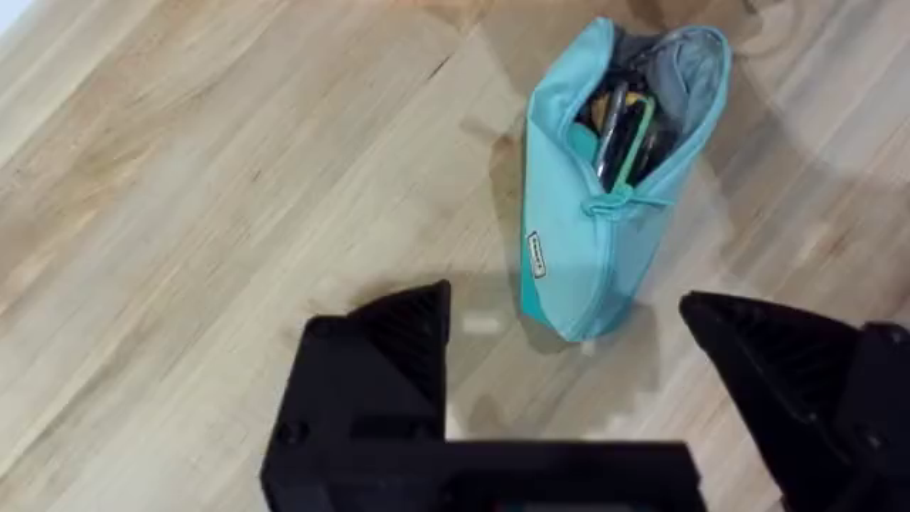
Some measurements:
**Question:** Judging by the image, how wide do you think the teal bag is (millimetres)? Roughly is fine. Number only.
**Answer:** 109

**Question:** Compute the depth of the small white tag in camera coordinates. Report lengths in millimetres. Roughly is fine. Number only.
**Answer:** 369

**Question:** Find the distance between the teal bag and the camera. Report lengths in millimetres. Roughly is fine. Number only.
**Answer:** 327

